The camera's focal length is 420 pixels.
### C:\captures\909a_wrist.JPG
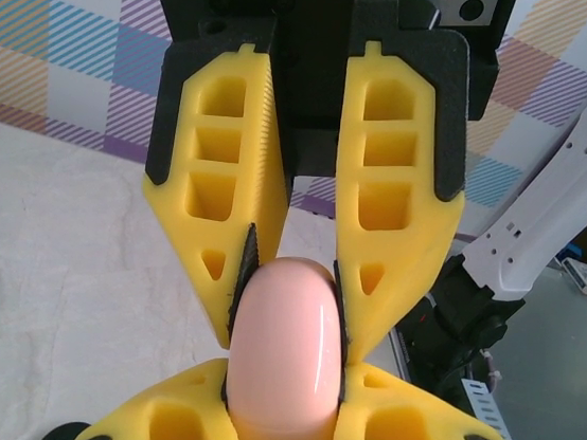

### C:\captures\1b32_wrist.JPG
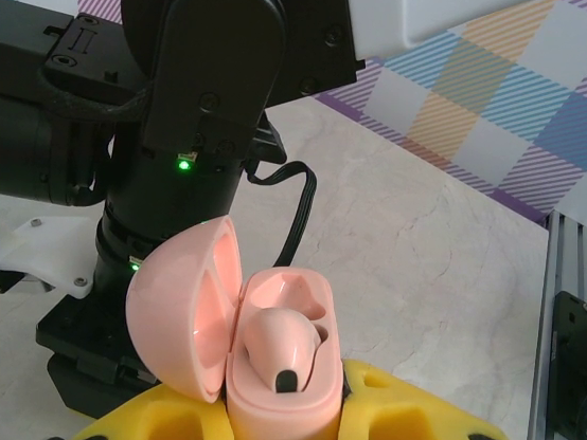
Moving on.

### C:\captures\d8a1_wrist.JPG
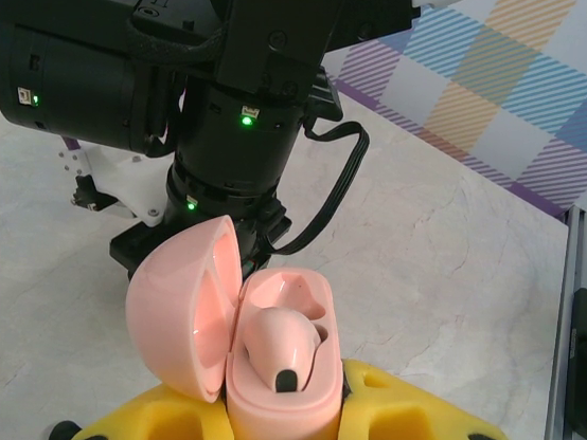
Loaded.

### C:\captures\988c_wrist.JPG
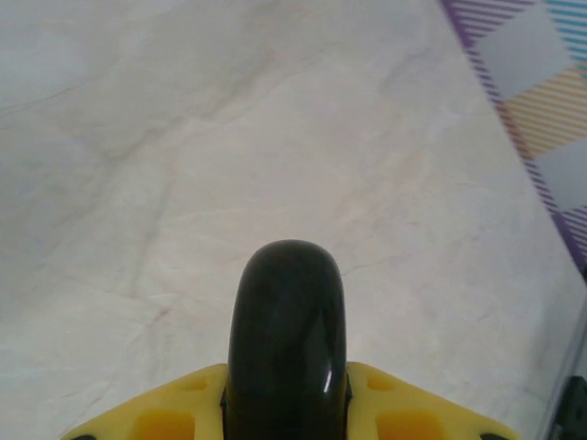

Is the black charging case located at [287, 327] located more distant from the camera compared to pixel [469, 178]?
no

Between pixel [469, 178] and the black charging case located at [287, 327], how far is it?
roughly 41 cm

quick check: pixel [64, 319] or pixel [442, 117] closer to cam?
pixel [64, 319]

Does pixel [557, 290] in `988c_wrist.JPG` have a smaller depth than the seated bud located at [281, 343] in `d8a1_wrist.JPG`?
no

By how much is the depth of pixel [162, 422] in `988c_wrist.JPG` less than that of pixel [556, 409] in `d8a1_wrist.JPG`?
30 cm

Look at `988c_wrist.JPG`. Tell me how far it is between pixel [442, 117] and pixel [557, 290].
roughly 25 cm

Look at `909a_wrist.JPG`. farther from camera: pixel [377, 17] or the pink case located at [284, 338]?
pixel [377, 17]

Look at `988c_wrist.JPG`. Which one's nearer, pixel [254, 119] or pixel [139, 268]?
pixel [139, 268]

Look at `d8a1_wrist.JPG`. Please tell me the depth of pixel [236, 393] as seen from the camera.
roughly 6 cm

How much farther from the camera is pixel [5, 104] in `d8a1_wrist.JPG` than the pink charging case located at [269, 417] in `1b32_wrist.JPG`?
10 cm

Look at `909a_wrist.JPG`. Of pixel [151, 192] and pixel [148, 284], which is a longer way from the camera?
pixel [148, 284]

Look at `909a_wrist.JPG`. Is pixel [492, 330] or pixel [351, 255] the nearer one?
pixel [351, 255]

